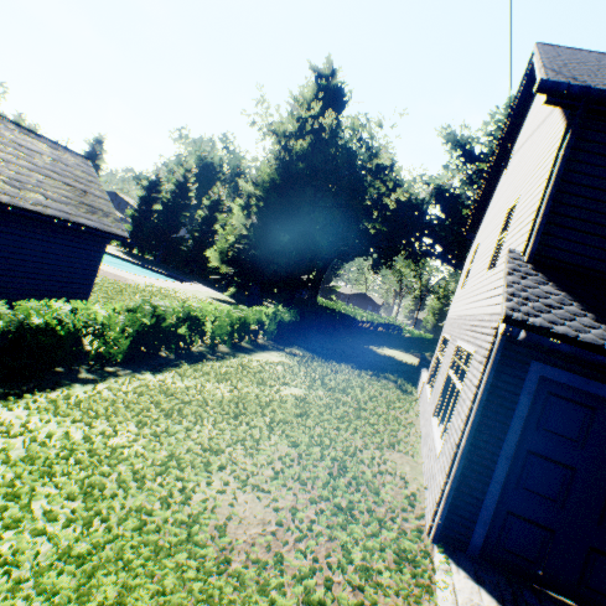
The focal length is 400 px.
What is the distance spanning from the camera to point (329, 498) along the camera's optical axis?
6264mm

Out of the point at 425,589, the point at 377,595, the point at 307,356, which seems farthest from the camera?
the point at 307,356

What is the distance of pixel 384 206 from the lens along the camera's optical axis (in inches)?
2235

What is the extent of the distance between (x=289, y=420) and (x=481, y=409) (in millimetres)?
4888

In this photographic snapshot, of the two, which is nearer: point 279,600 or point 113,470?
point 279,600

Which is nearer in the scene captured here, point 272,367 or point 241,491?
point 241,491

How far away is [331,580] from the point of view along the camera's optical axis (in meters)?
4.58

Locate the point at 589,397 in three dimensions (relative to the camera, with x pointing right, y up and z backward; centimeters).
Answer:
(410, -134, -553)

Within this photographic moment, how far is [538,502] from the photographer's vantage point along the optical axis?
568 cm

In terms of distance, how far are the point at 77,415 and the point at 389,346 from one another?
1312 inches

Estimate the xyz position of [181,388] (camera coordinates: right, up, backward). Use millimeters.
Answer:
(-3131, -2206, -10580)

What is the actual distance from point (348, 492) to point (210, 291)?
34778mm

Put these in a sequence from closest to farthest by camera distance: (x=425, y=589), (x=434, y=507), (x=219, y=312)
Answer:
(x=425, y=589)
(x=434, y=507)
(x=219, y=312)

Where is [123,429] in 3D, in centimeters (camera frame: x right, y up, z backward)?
(-321, -226, -740)

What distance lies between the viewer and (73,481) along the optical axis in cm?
565

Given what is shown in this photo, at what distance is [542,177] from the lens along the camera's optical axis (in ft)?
20.0

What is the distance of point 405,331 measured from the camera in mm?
68335

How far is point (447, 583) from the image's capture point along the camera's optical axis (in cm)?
503

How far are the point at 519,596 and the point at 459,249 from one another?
4975 centimetres

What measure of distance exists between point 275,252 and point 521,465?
1316 inches

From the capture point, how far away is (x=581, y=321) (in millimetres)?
4708

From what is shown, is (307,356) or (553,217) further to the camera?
(307,356)

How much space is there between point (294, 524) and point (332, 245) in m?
53.8
